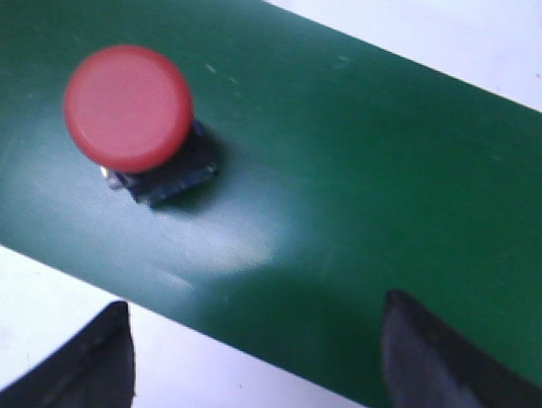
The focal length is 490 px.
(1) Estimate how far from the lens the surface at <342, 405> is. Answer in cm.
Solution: 27.1
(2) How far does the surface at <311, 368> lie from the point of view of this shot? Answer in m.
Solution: 0.209
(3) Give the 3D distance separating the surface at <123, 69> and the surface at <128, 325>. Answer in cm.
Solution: 7.7
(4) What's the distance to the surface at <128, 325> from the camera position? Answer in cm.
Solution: 10.7
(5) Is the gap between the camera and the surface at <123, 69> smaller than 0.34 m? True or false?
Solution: True.
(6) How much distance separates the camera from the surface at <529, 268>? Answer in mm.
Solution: 218
